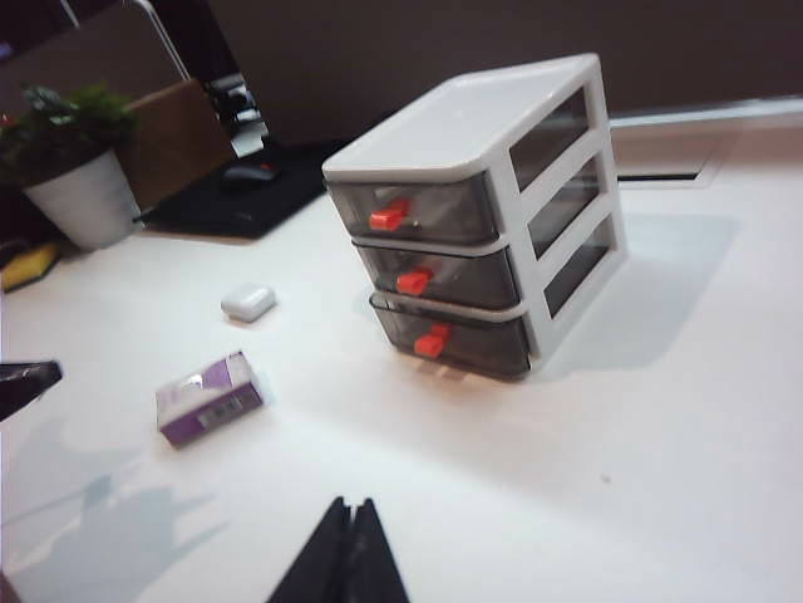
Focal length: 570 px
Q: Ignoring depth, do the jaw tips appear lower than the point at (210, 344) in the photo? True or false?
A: True.
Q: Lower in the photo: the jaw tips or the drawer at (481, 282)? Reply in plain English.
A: In the photo, the jaw tips appear lower than the drawer at (481, 282).
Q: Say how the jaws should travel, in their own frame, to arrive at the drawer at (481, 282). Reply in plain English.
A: It's 49 millimetres right, 93 millimetres down and 245 millimetres forward in the gripper's frame.
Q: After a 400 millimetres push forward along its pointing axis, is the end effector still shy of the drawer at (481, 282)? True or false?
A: false
